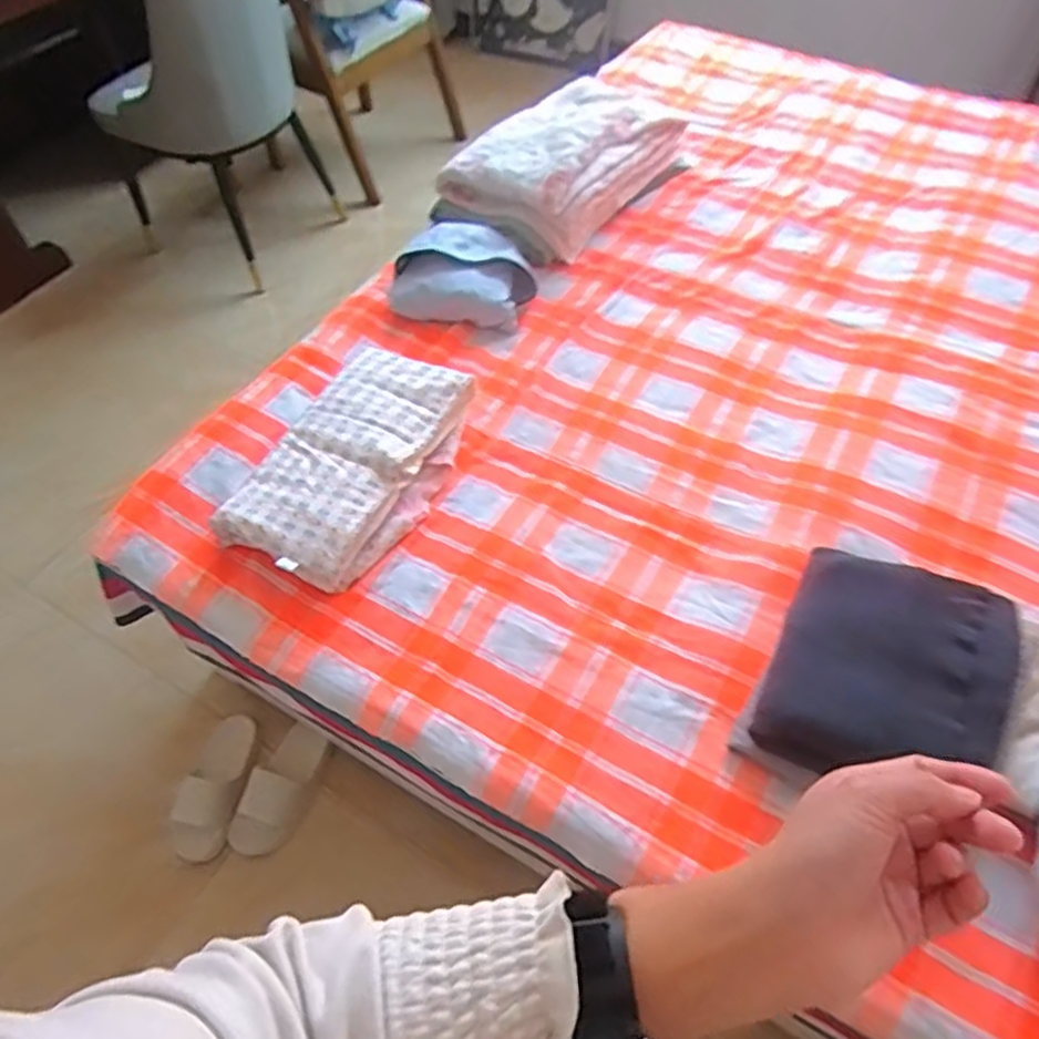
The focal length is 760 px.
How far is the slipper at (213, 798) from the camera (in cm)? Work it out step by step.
Edge pixels: (237, 714), (187, 863)
Real span across the view ≈ 29.3 cm
Span in the image = √((237 − 187)² + (863 − 714)²) = 157 px
Distance from the camera = focal length × real span ÷ span in the image = 760 × 29.3 ÷ 157 = 141.8 cm
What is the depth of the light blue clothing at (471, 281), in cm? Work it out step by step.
Edge pixels: (389, 289), (538, 289)
Real span across the view ≈ 27.5 cm
Span in the image = 538 − 389 = 149 px
Distance from the camera = focal length × real span ÷ span in the image = 760 × 27.5 ÷ 149 = 140.3 cm
